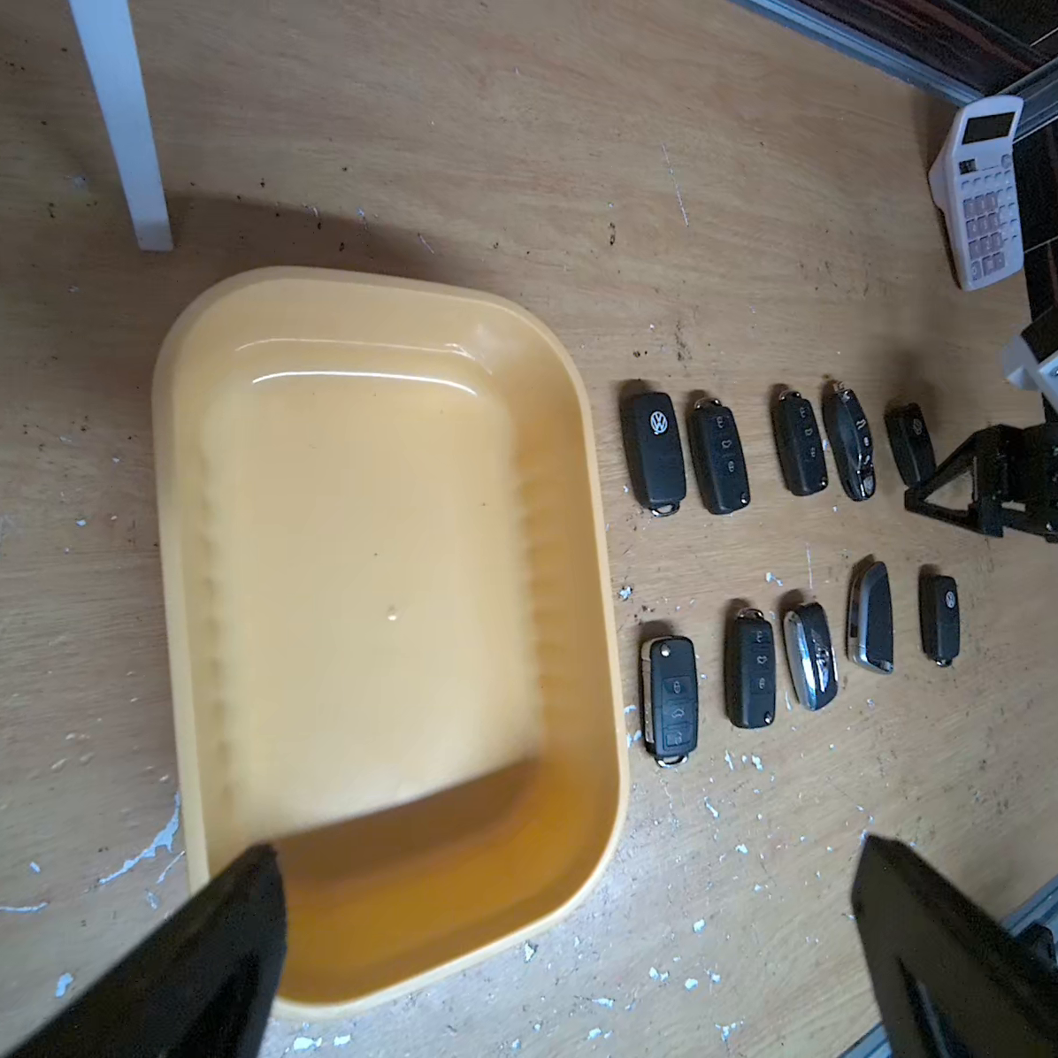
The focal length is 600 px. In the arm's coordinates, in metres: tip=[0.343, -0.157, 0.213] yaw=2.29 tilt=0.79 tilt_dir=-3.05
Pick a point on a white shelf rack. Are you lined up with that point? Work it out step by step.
White shelf rack: pixel (120, 117)
Where the gripper would land, going straight down: (333, 713)
Error right in the picture ≈ -0.085 m
Error up in the picture ≈ 0.178 m
Picture right, in the arm's axes = (cos(yaw), sin(yaw)) = (cos(2.29), sin(2.29)) = (-0.659, 0.752)
Picture up, in the arm's axes = (-sin(yaw), cos(yaw)) = (-0.752, -0.659)
Move = error right × picture right + error up × picture up = -0.085 × (-0.659, 0.752) + 0.178 × (-0.752, -0.659) = (-0.078, -0.181) m
New position = tip + move = (0.343, -0.157) + (-0.078, -0.181) = (0.265, -0.338) m
Length of the move = √((-0.078)² + (-0.181)²) = 0.197 m
Lined up (within 0.02 m)? 0.197 ≥ 0.02, so no
